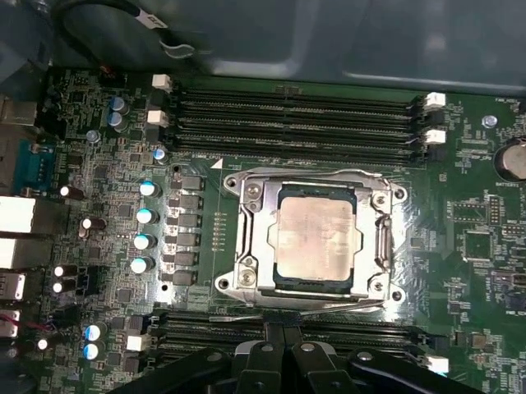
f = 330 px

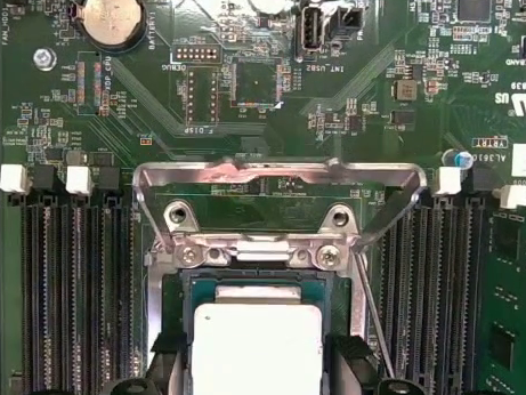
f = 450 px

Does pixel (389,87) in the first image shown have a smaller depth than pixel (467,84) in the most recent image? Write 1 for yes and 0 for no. 0
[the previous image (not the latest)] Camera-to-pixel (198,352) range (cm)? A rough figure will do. 11 cm
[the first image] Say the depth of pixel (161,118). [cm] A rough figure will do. 17 cm
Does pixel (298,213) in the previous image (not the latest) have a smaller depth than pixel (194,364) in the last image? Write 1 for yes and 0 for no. 0
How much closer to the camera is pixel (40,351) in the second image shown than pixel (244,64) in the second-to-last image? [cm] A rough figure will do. 3 cm
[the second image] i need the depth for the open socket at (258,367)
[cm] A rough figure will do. 15 cm
